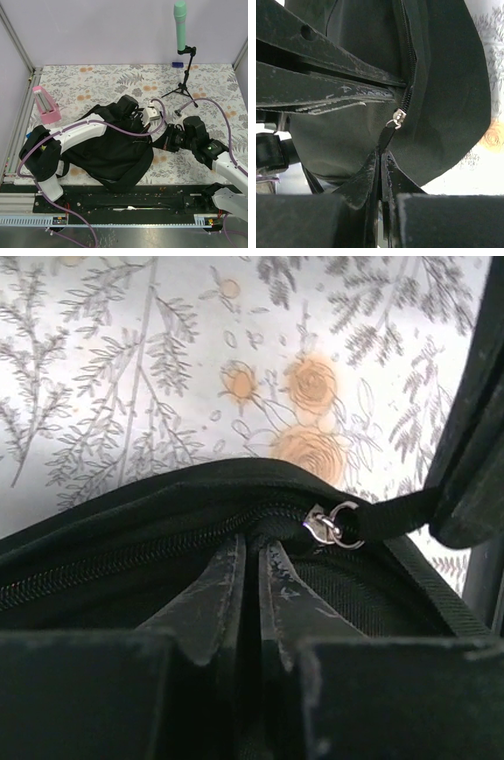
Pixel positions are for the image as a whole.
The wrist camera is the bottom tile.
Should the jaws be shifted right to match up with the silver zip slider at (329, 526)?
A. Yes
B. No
A
